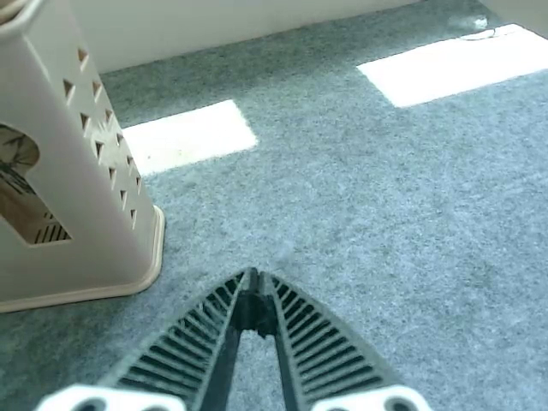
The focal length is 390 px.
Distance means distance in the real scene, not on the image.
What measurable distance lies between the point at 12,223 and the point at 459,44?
17.81 inches

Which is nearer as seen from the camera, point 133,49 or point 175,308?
point 175,308

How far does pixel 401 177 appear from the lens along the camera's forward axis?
298 millimetres

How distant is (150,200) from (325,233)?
0.399ft

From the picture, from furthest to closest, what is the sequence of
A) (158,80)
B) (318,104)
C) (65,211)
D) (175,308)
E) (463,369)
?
(158,80) > (318,104) > (175,308) > (463,369) > (65,211)

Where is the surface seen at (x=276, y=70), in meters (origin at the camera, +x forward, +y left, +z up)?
(0.412, 0.007, 0.144)

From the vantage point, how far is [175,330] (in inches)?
3.76

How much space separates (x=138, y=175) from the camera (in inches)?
9.55

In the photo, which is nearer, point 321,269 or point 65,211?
point 65,211

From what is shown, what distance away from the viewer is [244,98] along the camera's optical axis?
37.8 cm

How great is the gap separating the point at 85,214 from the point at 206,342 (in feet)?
0.407

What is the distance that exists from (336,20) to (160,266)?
390 mm

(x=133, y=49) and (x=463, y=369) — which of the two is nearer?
(x=463, y=369)

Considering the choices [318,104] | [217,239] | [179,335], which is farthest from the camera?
[318,104]

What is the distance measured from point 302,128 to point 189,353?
0.276m

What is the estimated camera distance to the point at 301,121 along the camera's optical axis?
35.1 centimetres

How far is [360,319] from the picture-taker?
22.3cm

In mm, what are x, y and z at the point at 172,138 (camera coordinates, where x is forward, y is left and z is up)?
(341, 98, 60)

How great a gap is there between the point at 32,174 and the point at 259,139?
7.88 inches

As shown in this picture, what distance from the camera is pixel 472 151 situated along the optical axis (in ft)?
1.034

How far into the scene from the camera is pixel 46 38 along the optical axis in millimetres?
144

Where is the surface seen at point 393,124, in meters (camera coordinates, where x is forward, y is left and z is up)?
(0.343, -0.097, 0.072)

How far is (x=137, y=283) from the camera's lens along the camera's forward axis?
23.8cm
